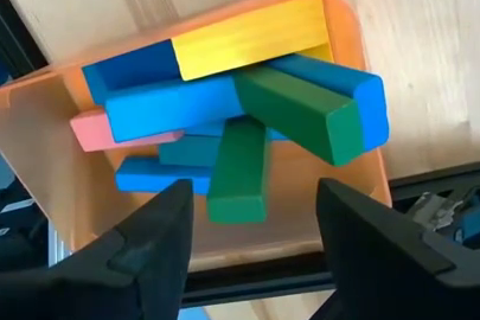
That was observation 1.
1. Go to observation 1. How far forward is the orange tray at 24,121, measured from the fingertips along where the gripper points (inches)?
4.1
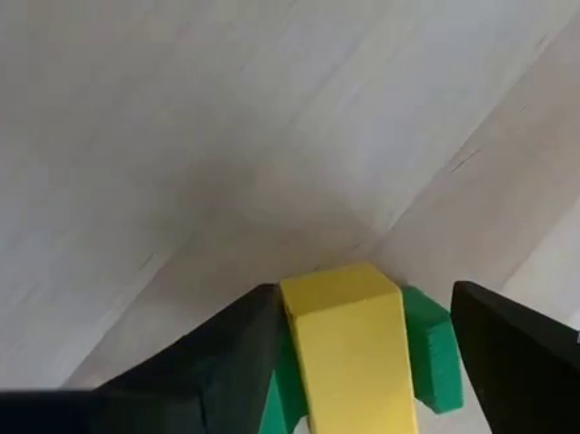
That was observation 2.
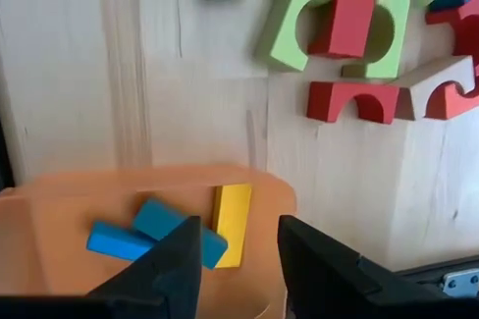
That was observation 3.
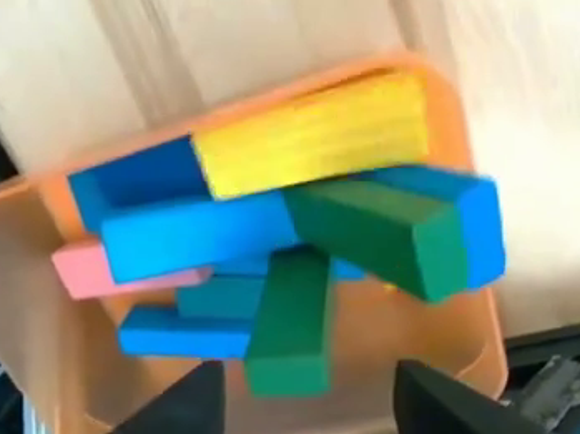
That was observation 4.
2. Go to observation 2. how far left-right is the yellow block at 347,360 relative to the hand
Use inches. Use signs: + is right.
-0.1
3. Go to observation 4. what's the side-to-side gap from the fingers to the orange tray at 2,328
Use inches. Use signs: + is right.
-4.5
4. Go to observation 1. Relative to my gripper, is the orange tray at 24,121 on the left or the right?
left
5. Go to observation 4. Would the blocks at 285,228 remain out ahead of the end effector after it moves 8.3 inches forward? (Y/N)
N.
